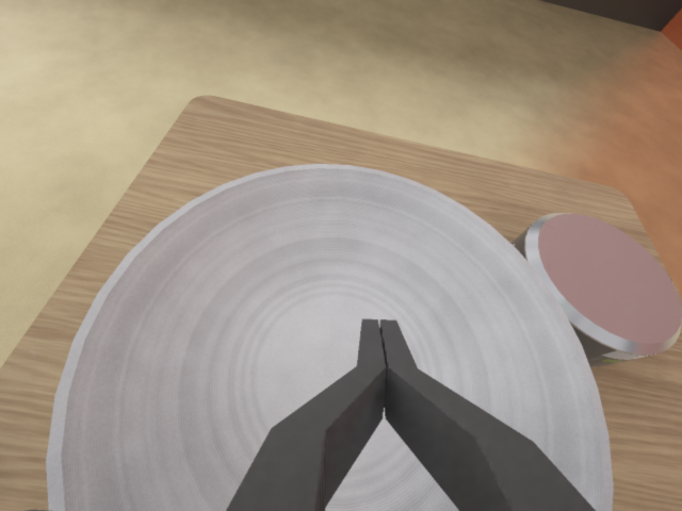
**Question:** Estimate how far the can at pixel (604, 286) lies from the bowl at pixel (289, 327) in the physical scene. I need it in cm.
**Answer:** 16.0 centimeters

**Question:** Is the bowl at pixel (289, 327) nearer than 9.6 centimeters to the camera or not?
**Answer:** No

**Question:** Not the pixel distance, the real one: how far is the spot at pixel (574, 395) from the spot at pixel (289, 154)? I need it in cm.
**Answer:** 20.3 centimeters

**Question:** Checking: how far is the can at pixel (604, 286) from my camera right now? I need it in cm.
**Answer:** 15.4 centimeters

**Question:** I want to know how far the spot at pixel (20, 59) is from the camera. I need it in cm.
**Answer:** 22.4 centimeters

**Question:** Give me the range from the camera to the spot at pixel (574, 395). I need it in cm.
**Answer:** 11.2 centimeters

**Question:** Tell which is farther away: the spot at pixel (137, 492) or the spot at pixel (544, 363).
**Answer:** The spot at pixel (544, 363)

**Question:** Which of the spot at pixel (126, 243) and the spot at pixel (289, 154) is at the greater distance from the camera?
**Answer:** The spot at pixel (289, 154)

